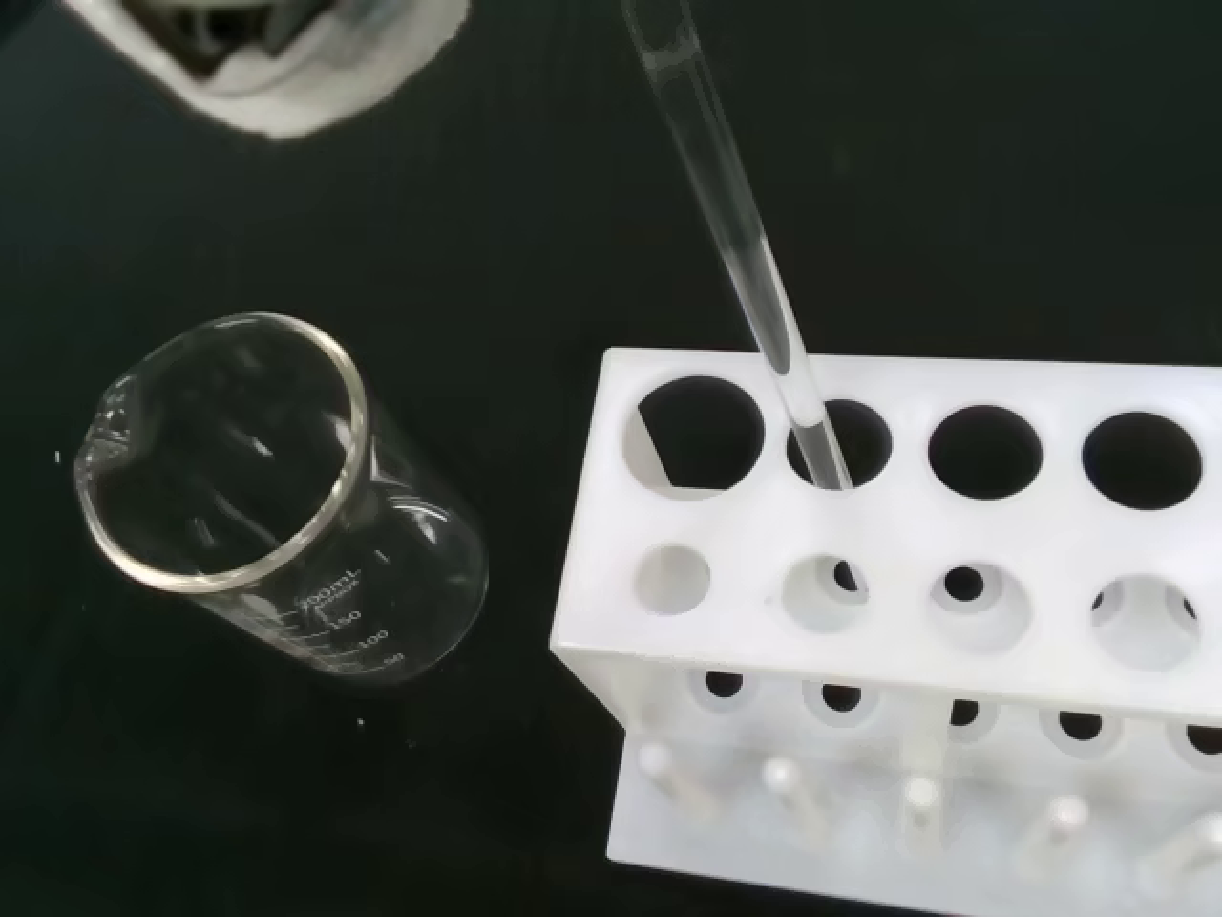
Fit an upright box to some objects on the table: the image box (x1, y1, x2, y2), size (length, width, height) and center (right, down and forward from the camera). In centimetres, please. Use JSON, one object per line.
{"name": "clear glass beaker", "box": [74, 313, 487, 686], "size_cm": [6.6, 6.6, 9.9], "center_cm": [-7.3, 1.9, 29.7]}

